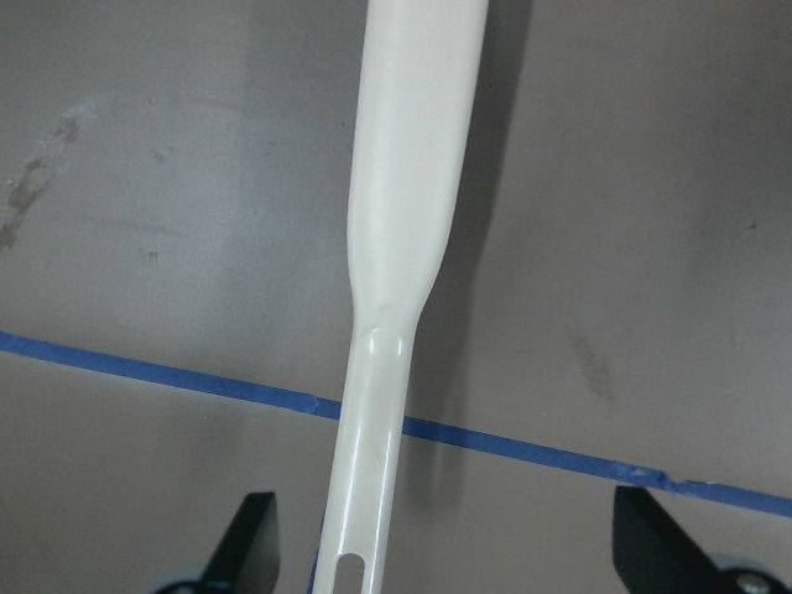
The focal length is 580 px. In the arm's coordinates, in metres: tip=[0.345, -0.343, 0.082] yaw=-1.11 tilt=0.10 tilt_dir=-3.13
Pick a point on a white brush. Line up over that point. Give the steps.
White brush: pixel (422, 48)
Where the gripper would land: (434, 377)
Gap right in the image ≈ -0.002 m
Gap up in the image ≈ 0.128 m
Image right, in the arm's axes = (cos(yaw), sin(yaw)) = (cos(-1.11), sin(-1.11)) = (0.445, -0.896)
Image up, in the arm's axes = (-sin(yaw), cos(yaw)) = (0.896, 0.445)
Move = gap right × image right + gap up × image up = -0.002 × (0.445, -0.896) + 0.128 × (0.896, 0.445) = (0.114, 0.059) m
Target = tip + move = (0.345, -0.343) + (0.114, 0.059) = (0.459, -0.284) m
Length of the move = √(0.114² + 0.059²) = 0.128 m
Already lined up (within 0.02 m)? 0.128 ≥ 0.02, so no
